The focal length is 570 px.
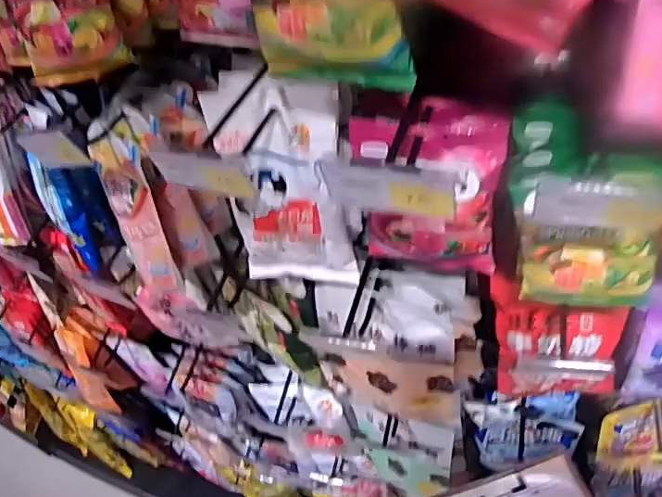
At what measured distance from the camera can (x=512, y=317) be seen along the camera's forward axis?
56.5 centimetres

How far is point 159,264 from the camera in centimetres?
54.1

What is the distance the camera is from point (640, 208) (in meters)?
0.35

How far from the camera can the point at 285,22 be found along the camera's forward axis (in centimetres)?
33.9

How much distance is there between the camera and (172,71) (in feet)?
1.75

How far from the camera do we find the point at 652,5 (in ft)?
0.78
